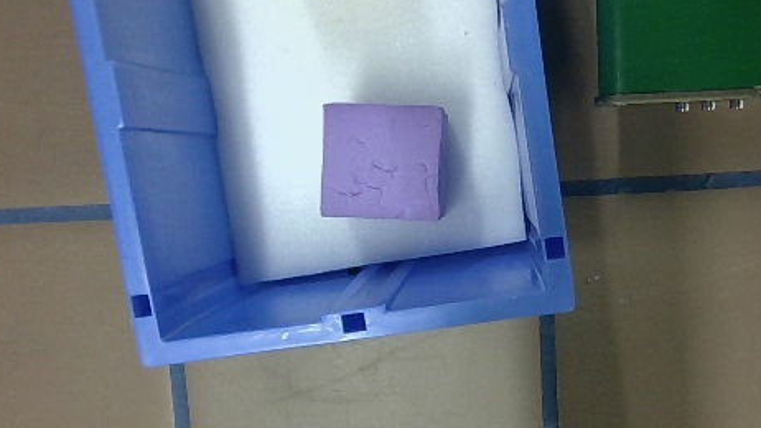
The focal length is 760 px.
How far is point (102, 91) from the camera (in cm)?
33.7
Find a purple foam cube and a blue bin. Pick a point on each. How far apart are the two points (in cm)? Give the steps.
Purple foam cube: at (381, 173), depth ~ 39.0 cm
Blue bin: at (193, 313), depth ~ 37.6 cm
Difference in the image plane ~ 11.5 cm
Depth difference = 39.0 - 37.6 = 1.4 cm
Total distance = sqrt(difference in the image plane**2 + depth difference**2) = sqrt(11.5**2 + 1.4**2) = 11.6 cm
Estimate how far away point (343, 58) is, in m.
0.430
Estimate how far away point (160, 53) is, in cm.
38.6
